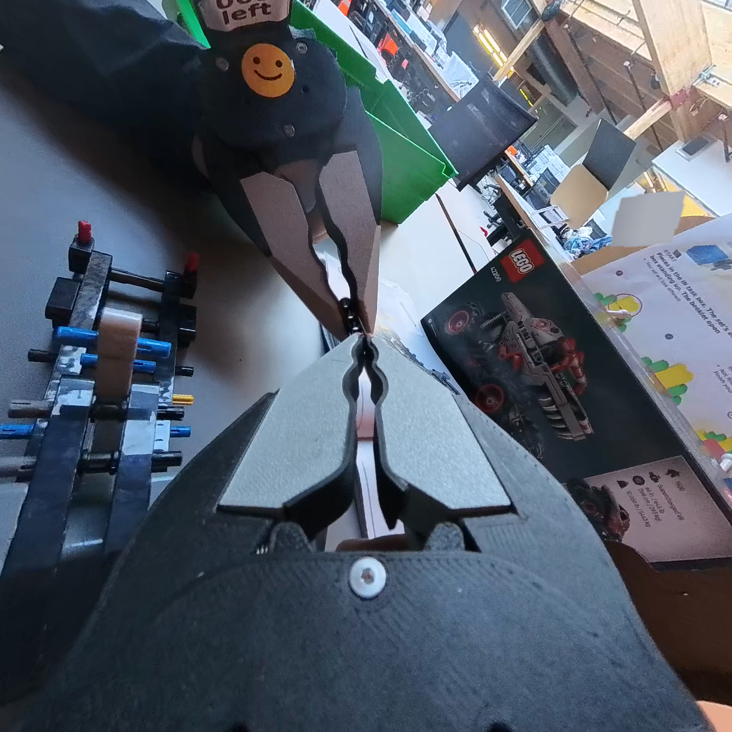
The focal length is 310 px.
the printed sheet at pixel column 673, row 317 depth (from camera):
0.32 m
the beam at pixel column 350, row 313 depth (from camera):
0.17 m
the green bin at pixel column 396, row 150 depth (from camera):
0.34 m
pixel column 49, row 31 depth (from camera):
0.19 m
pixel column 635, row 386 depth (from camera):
0.21 m
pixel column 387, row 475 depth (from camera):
0.07 m
